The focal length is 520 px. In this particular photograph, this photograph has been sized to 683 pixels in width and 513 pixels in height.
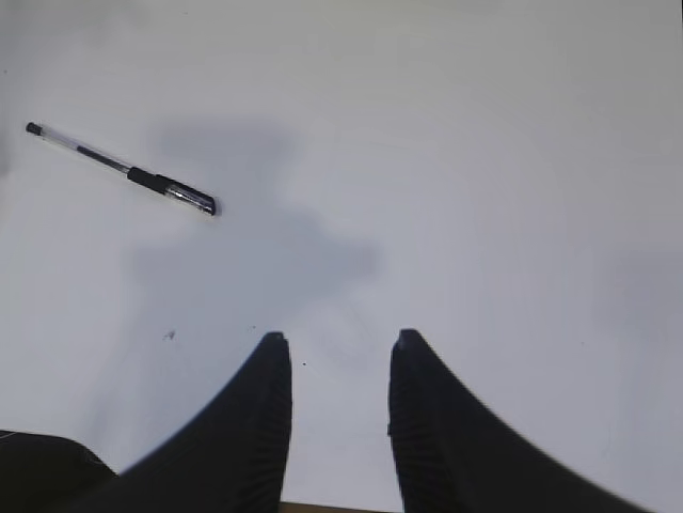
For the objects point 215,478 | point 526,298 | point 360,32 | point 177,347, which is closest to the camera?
point 215,478

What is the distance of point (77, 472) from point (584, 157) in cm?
43.1

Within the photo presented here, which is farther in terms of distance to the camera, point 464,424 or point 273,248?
point 273,248

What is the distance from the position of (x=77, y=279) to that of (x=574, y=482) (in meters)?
0.371

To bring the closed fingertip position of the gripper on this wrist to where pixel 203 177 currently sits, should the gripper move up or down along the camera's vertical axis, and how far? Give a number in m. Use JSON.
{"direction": "up", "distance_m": 0.069}

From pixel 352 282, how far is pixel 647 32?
339 millimetres

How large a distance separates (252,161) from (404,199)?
0.394ft

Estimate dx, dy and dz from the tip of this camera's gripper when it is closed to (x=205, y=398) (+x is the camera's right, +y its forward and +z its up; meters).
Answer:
(-0.092, 0.236, -0.084)

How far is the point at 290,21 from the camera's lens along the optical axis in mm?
431

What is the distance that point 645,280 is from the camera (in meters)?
0.401

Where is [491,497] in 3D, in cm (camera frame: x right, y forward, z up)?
(1.7, 6.1, -3.0)

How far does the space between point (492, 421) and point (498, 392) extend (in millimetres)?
315

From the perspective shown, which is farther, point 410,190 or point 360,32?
point 360,32

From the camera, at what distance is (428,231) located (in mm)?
397

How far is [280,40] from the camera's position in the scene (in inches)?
16.79

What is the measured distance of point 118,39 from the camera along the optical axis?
16.33 inches

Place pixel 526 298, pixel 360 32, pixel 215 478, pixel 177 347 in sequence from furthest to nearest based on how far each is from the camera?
pixel 360 32, pixel 526 298, pixel 177 347, pixel 215 478

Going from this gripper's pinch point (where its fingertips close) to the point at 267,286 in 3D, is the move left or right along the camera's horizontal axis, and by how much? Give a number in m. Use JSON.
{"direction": "left", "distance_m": 0.053}

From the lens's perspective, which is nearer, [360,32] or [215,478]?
[215,478]

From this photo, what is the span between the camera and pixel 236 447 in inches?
2.89

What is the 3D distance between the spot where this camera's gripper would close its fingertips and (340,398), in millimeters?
257

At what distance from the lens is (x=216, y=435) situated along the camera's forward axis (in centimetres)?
7.7

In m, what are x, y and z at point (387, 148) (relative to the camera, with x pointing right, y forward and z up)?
(0.035, 0.411, 0.069)

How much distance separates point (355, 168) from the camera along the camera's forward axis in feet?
1.327

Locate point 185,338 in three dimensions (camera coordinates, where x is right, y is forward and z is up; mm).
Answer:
(-110, 365, -71)

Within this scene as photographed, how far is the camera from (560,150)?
16.62 inches

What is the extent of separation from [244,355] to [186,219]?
10.7 cm
